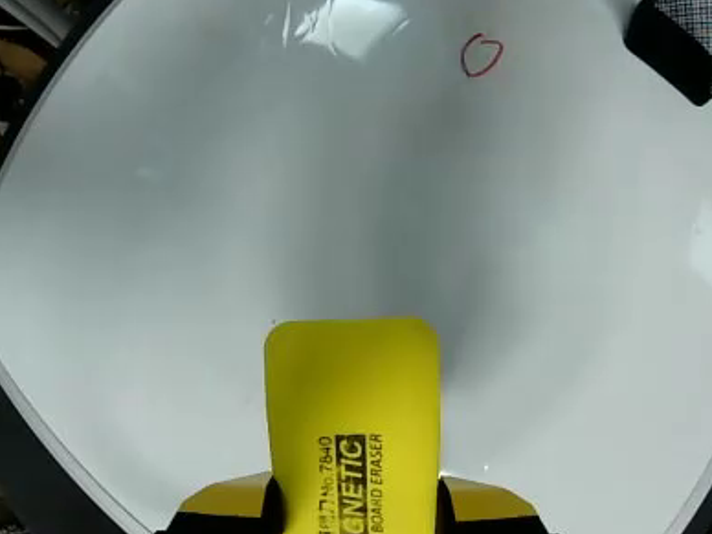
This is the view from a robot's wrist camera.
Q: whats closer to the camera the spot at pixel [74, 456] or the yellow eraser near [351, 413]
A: The yellow eraser near [351, 413]
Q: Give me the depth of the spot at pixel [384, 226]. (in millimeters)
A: Around 182 millimeters
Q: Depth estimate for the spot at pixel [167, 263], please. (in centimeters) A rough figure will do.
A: Around 19 centimeters
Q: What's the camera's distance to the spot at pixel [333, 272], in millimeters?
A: Around 181 millimeters
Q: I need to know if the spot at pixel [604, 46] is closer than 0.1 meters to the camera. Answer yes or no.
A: No
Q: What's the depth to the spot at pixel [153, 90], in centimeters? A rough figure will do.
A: Around 21 centimeters
